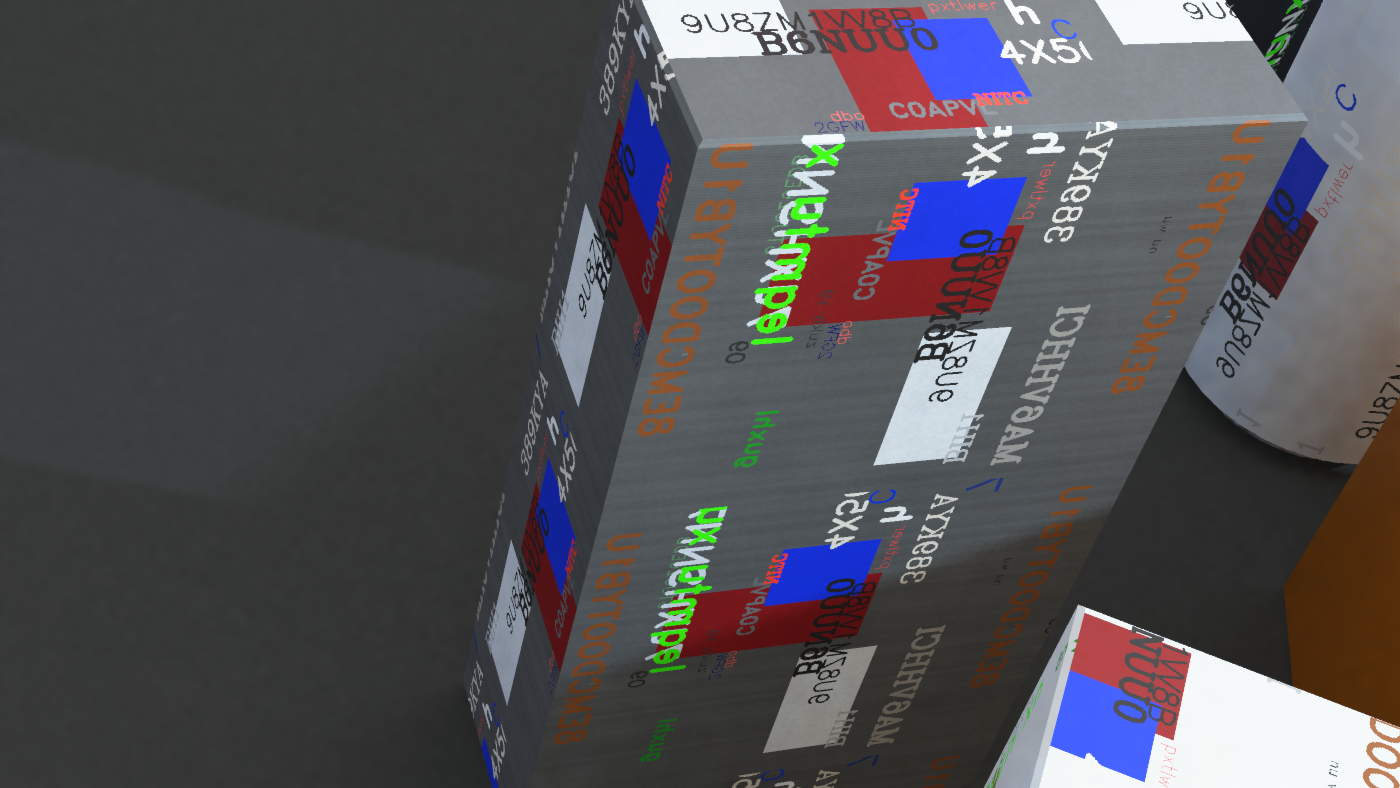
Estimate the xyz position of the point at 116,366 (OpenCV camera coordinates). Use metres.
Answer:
(-0.122, -0.006, 0.475)

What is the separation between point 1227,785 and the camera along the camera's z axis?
0.240 meters

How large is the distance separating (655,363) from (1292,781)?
0.115 m

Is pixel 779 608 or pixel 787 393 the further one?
pixel 779 608

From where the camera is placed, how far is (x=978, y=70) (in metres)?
0.315

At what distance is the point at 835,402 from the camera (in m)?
0.340

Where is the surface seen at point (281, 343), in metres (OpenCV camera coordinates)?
(-0.090, -0.011, 0.489)

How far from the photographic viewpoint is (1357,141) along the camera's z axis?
469 millimetres

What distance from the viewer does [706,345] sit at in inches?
12.67

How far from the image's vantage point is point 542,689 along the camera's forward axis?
383 millimetres

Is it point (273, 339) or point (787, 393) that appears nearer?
point (787, 393)

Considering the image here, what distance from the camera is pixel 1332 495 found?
0.522m

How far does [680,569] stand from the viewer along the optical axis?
36.1 cm

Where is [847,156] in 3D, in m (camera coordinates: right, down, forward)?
(0.020, -0.031, 0.302)

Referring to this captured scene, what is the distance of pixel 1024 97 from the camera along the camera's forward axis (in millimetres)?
313

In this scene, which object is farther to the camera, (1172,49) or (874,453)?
(874,453)

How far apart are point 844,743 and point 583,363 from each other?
0.354ft

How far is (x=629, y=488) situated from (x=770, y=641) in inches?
2.19

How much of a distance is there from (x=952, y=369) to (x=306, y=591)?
16.0cm

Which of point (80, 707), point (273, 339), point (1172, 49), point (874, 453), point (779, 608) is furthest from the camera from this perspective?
point (273, 339)

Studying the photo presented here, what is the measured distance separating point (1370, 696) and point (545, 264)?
8.08 inches

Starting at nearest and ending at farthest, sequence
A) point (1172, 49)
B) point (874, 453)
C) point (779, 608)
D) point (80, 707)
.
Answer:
1. point (1172, 49)
2. point (874, 453)
3. point (779, 608)
4. point (80, 707)
